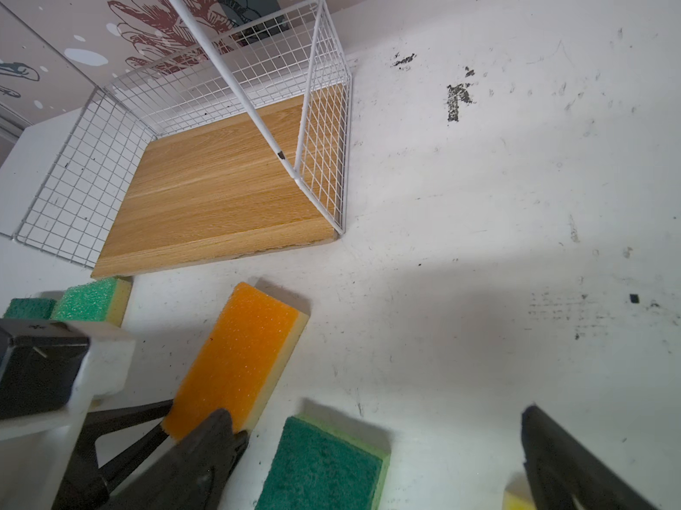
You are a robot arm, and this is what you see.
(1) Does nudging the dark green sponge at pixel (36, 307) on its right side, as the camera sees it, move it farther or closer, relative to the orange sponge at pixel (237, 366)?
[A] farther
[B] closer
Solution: [A] farther
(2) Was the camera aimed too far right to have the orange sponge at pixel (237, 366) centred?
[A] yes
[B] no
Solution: [A] yes
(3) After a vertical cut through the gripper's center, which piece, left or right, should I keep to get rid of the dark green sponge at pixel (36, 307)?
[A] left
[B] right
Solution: [B] right
